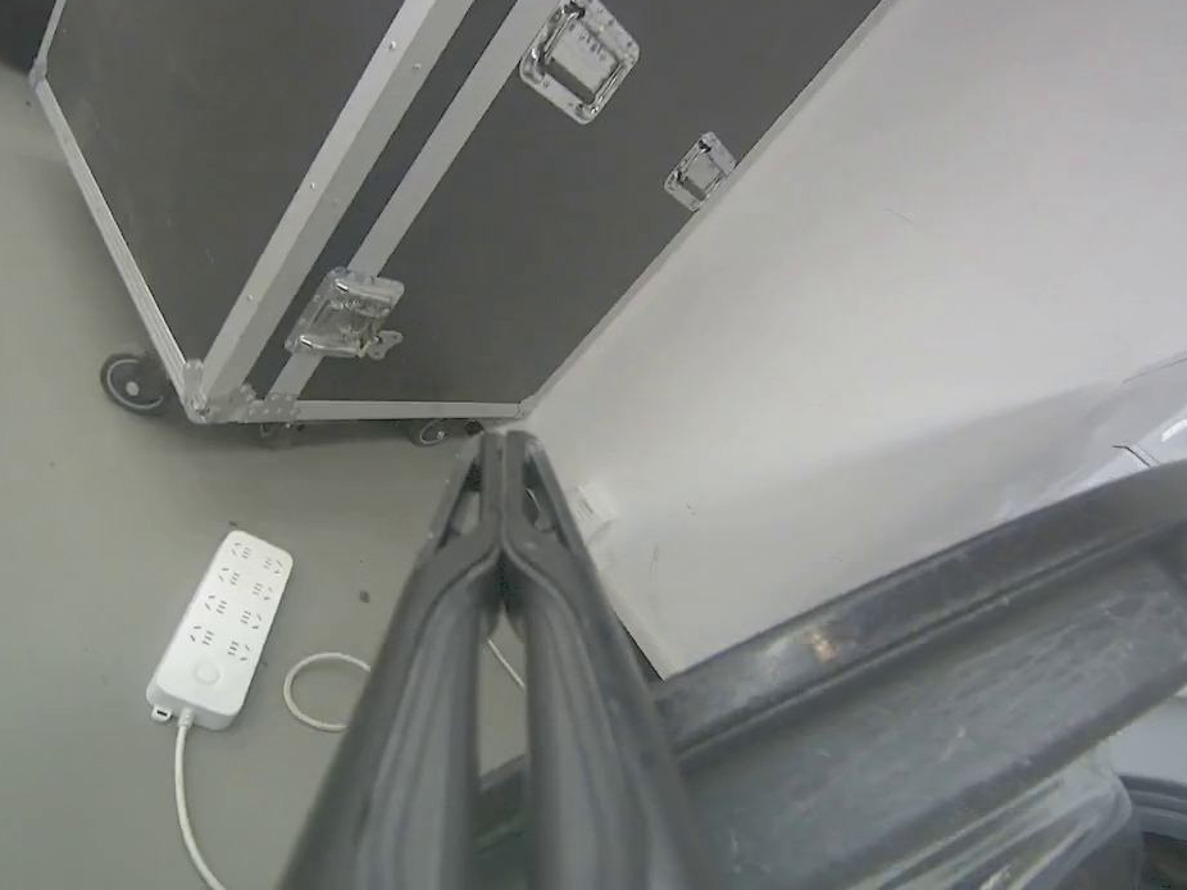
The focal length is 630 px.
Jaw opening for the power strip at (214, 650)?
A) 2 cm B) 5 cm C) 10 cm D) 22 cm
C) 10 cm
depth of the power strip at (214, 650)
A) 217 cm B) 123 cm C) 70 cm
C) 70 cm
